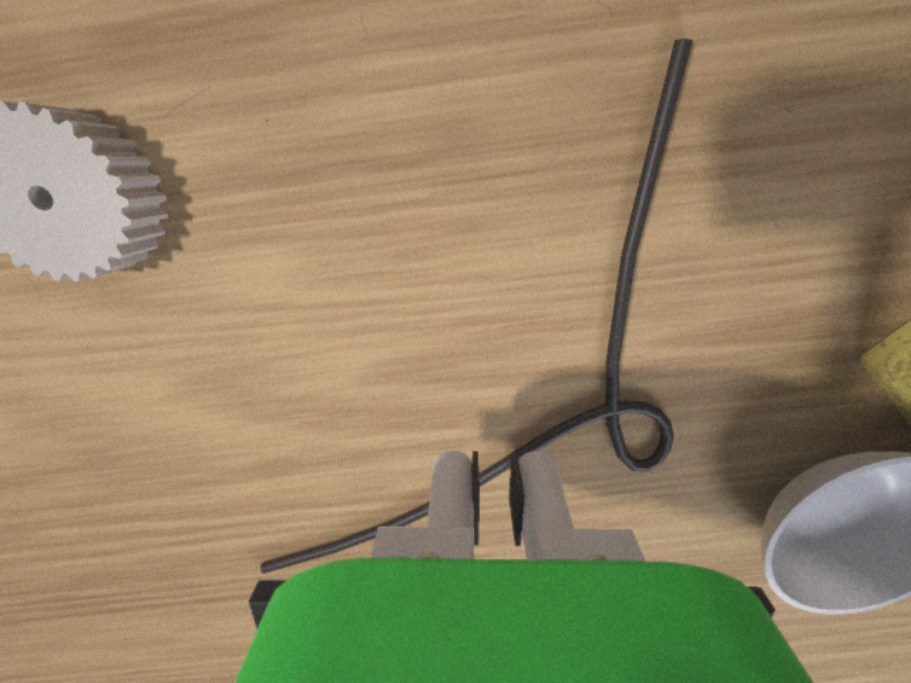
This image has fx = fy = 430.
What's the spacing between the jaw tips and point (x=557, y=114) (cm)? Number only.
12.4

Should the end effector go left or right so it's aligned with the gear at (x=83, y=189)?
left

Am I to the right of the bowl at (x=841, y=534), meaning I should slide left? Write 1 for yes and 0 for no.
0

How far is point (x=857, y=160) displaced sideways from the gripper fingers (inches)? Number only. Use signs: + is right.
5.2

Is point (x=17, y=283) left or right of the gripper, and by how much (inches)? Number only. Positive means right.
-7.3

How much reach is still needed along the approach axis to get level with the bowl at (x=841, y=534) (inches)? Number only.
2.1

